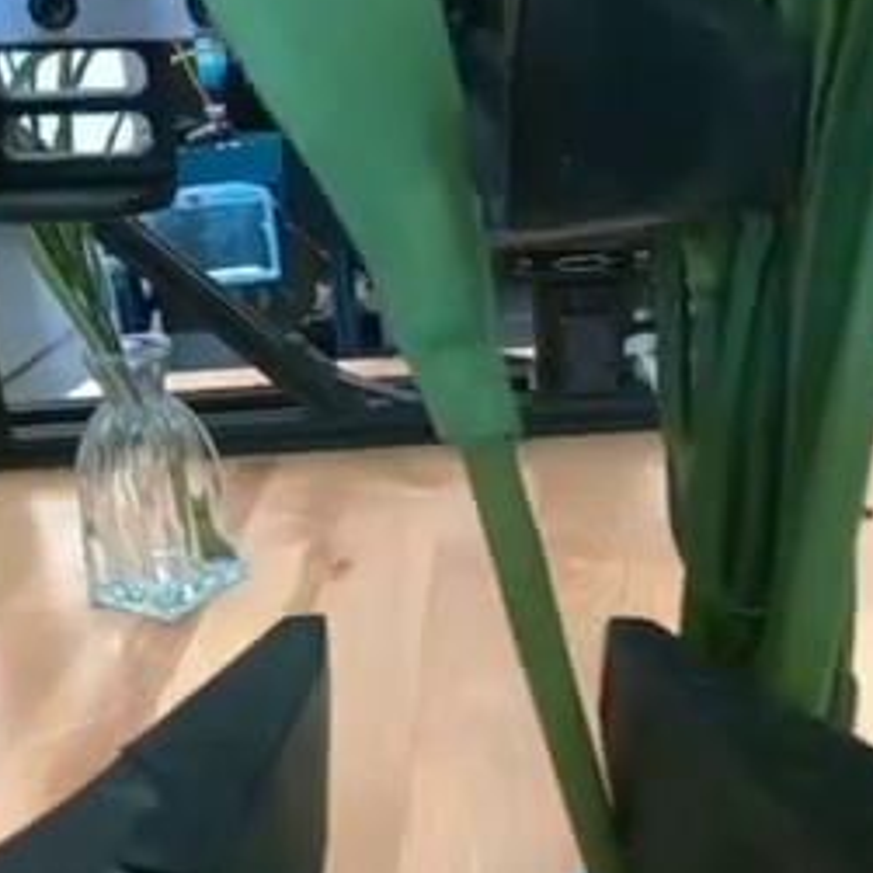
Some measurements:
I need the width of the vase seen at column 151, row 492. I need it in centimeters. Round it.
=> approximately 6 centimeters
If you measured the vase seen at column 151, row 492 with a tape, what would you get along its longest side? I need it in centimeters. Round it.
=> approximately 11 centimeters
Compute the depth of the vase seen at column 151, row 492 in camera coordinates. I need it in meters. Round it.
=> approximately 0.47 meters
